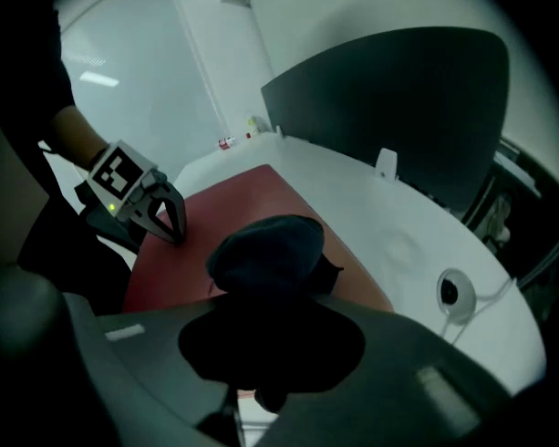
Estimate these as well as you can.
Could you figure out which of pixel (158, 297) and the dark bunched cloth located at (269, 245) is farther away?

pixel (158, 297)

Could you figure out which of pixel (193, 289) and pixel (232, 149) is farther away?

pixel (232, 149)

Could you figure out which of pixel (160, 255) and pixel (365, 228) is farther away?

pixel (160, 255)

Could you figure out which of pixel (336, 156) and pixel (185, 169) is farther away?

pixel (185, 169)

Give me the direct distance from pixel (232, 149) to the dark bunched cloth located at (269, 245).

74 cm

